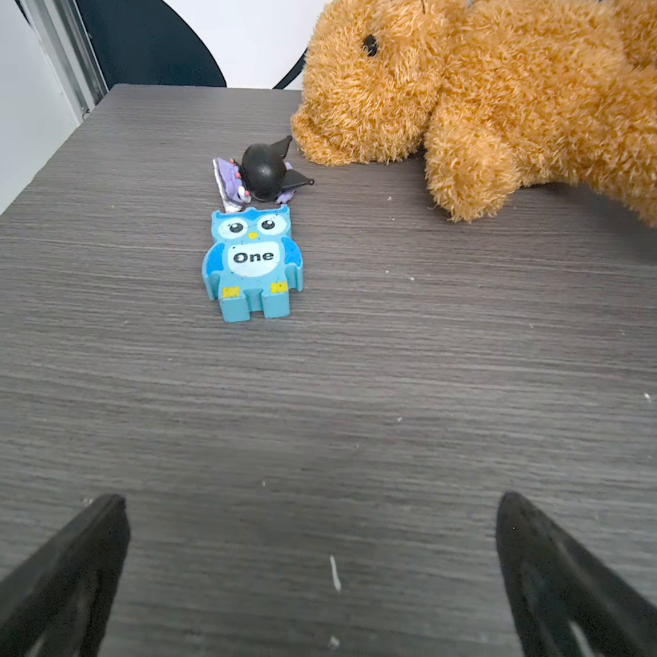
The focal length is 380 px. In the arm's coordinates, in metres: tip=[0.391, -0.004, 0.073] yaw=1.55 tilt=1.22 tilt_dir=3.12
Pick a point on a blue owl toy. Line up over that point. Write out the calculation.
Blue owl toy: pixel (253, 261)
Where the gripper would land: (304, 571)
Offset right in the image ≈ -0.027 m
Offset up in the image ≈ 0.132 m
Image right, in the arm's axes = (cos(yaw), sin(yaw)) = (cos(1.55), sin(1.55)) = (0.021, 1.000)
Image up, in the arm's axes = (-sin(yaw), cos(yaw)) = (-1.000, 0.021)
Move = offset right · image right + offset up · image up = -0.027 · (0.021, 1.000) + 0.132 · (-1.000, 0.021) = (-0.133, -0.024) m
Target = tip + move = (0.391, -0.004) + (-0.133, -0.024) = (0.258, -0.028) m
Distance to move = √((-0.133)² + (-0.024)²) = 0.135 m
Lined up to begin with (within 0.02 m)? 0.135 ≥ 0.02, so no
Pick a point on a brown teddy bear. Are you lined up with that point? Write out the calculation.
Brown teddy bear: pixel (515, 89)
Where the gripper would land: (304, 571)
Offset right in the image ≈ 0.130 m
Offset up in the image ≈ 0.218 m
Image right, in the arm's axes = (cos(yaw), sin(yaw)) = (cos(1.55), sin(1.55)) = (0.021, 1.000)
Image up, in the arm's axes = (-sin(yaw), cos(yaw)) = (-1.000, 0.021)
Move = offset right · image right + offset up · image up = 0.130 · (0.021, 1.000) + 0.218 · (-1.000, 0.021) = (-0.215, 0.135) m
Target = tip + move = (0.391, -0.004) + (-0.215, 0.135) = (0.176, 0.131) m
Distance to move = √((-0.215)² + 0.135²) = 0.254 m
Lined up (within 0.02 m)? 0.254 ≥ 0.02, so no
